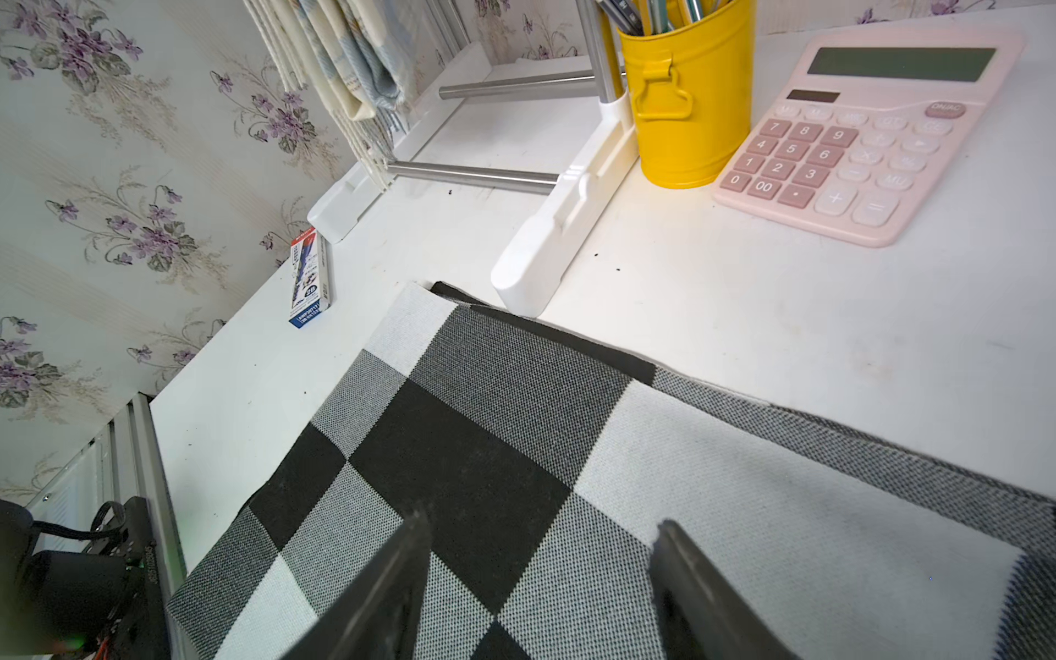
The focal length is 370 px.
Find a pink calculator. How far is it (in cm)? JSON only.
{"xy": [841, 161], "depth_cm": 24.9}
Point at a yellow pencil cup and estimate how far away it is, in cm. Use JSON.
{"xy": [691, 65], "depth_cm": 24.2}
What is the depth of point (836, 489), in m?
0.173
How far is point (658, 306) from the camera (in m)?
0.266
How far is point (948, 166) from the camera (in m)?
0.235
